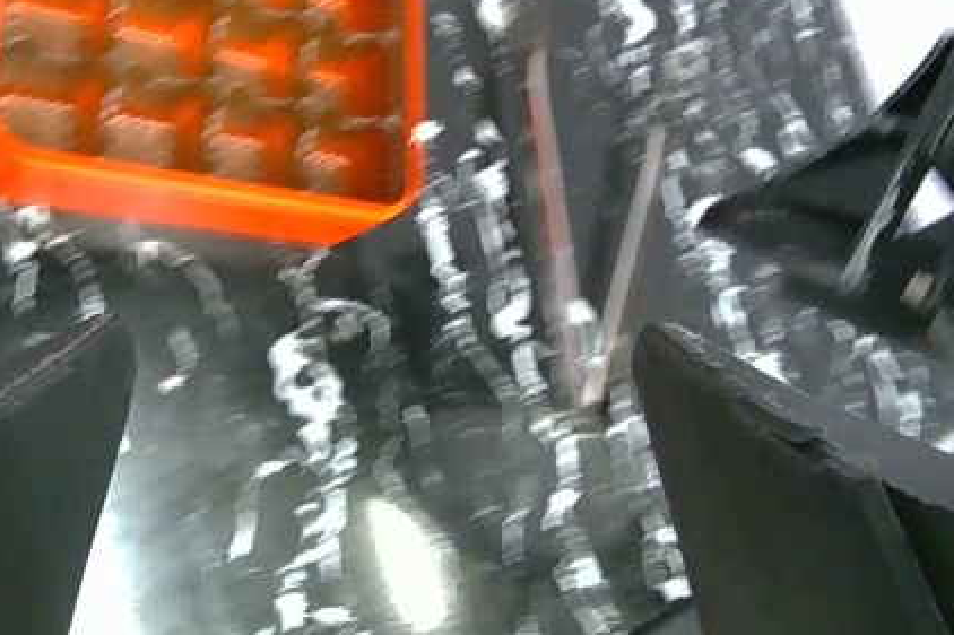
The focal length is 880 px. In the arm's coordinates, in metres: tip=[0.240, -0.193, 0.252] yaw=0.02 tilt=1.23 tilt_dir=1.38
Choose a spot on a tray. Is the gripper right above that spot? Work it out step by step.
Tray: at (200, 37)
Going straight down, the gripper lands at: (76, 434)
Gap right in the picture ≈ 0.028 m
Gap up in the picture ≈ 0.173 m
Picture right, in the arm's axes = (cos(yaw), sin(yaw)) = (cos(0.02), sin(0.02)) = (1.000, 0.020)
Picture up, in the arm's axes = (-sin(yaw), cos(yaw)) = (-0.020, 1.000)
Move = gap right * picture right + gap up * picture up = 0.028 * (1.000, 0.020) + 0.173 * (-0.020, 1.000) = (0.025, 0.174) m
New position = tip + move = (0.240, -0.193) + (0.025, 0.174) = (0.265, -0.019) m
Distance to move = sqrt(0.025^2 + 0.174^2) = 0.176 m
Lined up (within 0.02 m)? 0.176 >= 0.02, so no
